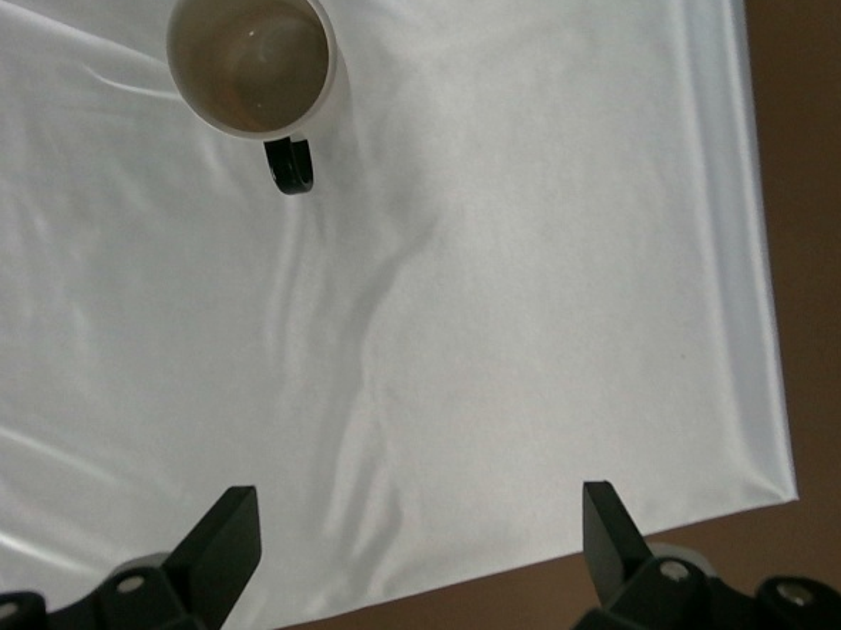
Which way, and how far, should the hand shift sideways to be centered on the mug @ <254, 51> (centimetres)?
Best guess: 12.7 cm left.
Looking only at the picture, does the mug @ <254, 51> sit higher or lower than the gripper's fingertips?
In the picture, the mug @ <254, 51> appears higher than the gripper's fingertips.
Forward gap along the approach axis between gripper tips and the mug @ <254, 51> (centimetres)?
Roughly 23.7 cm.
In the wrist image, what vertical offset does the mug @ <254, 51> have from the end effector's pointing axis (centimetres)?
19.8 cm up.
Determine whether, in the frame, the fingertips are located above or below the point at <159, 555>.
The fingertips appear above the point at <159, 555> in the frame.
